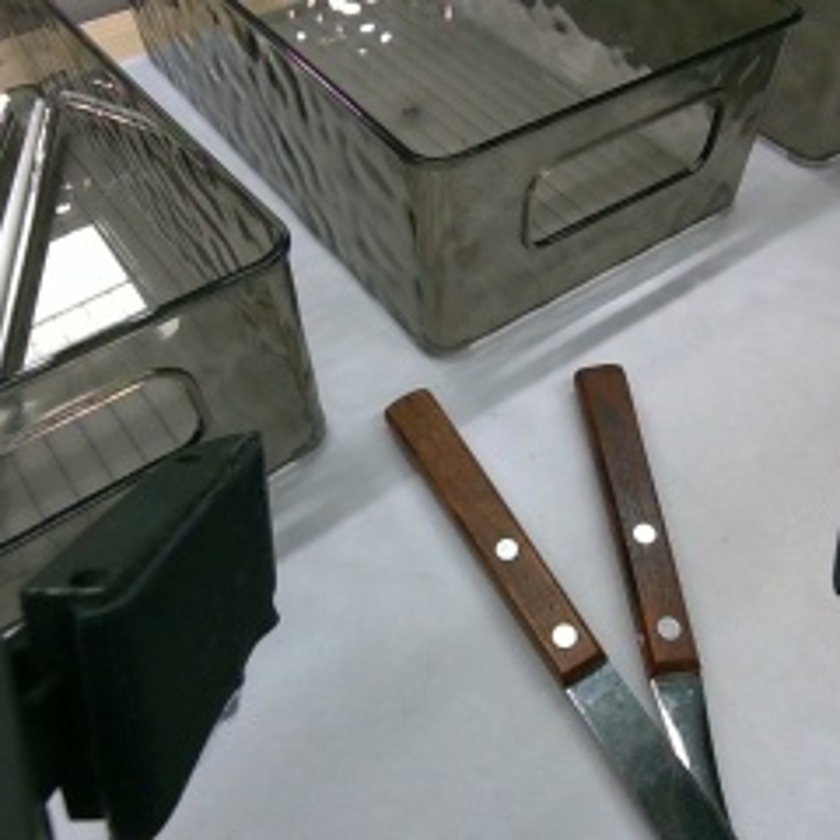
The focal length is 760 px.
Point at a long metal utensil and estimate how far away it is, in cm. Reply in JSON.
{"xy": [663, 789], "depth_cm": 16.8}
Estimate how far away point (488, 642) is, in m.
0.194
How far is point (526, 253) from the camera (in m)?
0.238
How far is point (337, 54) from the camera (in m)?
0.369
